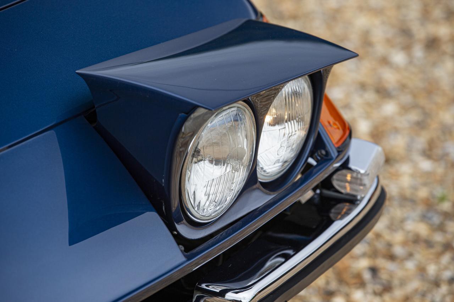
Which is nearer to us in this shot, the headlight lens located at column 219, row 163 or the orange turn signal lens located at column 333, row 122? headlight lens
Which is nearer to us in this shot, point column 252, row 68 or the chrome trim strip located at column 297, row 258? point column 252, row 68
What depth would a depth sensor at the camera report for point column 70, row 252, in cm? 67.8
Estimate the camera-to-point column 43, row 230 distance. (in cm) 68.2
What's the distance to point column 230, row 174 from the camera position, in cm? 74.8
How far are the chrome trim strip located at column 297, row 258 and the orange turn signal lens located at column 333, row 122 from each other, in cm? 21.0
